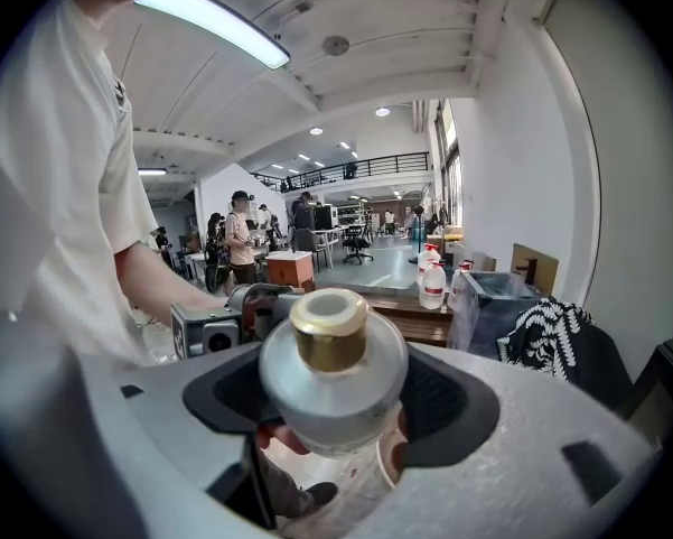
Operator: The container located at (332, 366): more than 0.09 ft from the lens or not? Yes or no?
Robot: yes
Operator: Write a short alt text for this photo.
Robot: Fisheye view of a gripper with a pale, gold-necked object between its jaws, in a large white workspace with people in the background.
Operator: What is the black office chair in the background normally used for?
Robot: It is normally used for sitting on, usually at a desk.
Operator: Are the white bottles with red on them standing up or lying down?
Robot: They are standing upright.
